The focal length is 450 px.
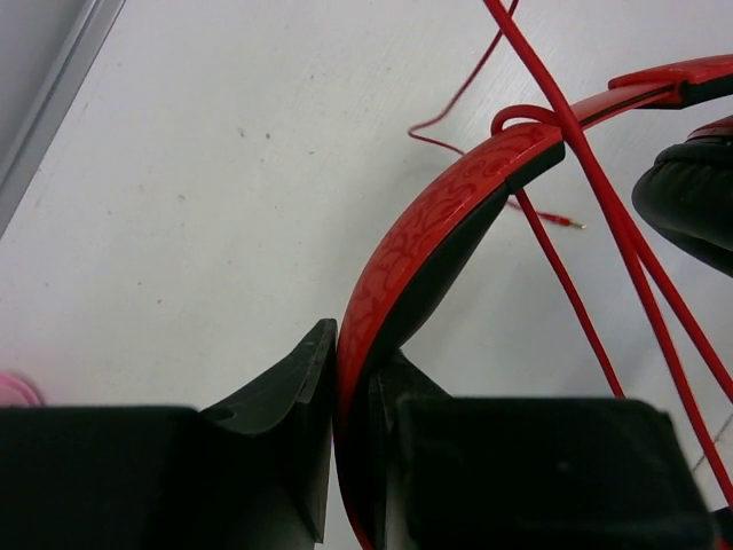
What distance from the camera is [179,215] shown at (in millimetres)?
450

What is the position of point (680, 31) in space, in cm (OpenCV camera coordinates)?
(26.9, -21.6, 38.3)

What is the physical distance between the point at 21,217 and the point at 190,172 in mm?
201

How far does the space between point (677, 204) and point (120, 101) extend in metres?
0.504

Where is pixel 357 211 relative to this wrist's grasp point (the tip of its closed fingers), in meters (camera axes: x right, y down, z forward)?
(-0.005, -0.082, 0.275)

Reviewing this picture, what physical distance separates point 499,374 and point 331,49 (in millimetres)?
344

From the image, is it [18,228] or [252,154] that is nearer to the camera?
[252,154]

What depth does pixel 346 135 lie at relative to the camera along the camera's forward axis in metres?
0.425

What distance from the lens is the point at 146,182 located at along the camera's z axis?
45.4cm

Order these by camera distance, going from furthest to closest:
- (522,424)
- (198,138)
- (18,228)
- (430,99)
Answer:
(18,228), (198,138), (430,99), (522,424)

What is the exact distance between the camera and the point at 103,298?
1.518 ft

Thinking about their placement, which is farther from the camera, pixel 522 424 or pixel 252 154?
pixel 252 154

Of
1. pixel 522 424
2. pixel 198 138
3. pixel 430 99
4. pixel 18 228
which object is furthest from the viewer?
pixel 18 228

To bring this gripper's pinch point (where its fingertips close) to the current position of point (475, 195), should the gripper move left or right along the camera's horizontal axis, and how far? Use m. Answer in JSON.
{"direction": "right", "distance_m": 0.029}

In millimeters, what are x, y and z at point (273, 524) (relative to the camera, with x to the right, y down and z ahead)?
(-14, 36, 66)

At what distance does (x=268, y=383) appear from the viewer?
93mm

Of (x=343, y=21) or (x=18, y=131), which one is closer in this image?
(x=343, y=21)

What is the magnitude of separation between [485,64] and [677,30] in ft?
0.538

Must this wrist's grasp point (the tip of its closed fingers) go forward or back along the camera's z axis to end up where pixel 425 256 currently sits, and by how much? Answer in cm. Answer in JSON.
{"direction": "back", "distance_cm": 5.1}

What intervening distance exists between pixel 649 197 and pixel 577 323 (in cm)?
28.5

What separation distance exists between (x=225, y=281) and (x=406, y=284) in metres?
0.377

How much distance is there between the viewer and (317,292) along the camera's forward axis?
43.1 centimetres

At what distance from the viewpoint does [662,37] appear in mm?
385

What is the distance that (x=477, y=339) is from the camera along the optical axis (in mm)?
411

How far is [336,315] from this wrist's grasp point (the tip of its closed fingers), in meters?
0.281

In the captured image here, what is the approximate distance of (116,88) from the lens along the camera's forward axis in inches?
18.02

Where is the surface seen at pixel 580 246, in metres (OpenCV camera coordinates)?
(0.188, -0.030, 0.397)
